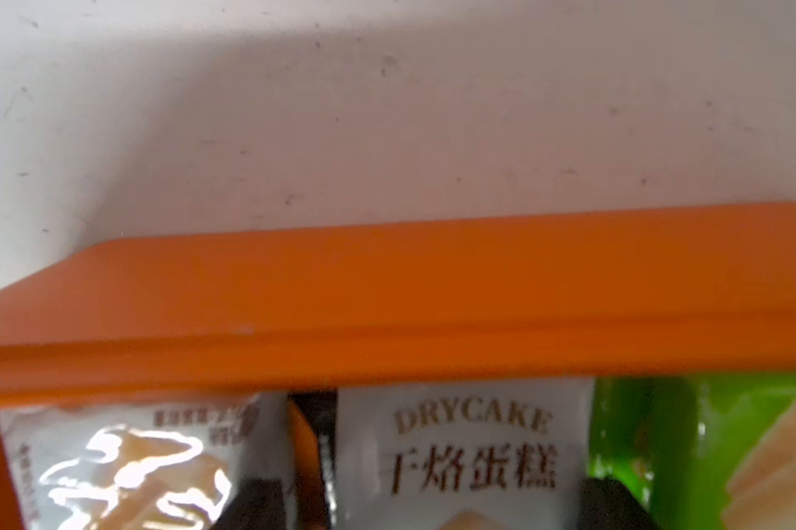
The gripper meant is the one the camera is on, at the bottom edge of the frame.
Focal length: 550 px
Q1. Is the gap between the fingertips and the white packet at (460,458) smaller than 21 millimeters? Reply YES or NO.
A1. YES

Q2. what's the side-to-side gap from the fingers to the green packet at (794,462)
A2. 6.1 centimeters to the right, roughly.

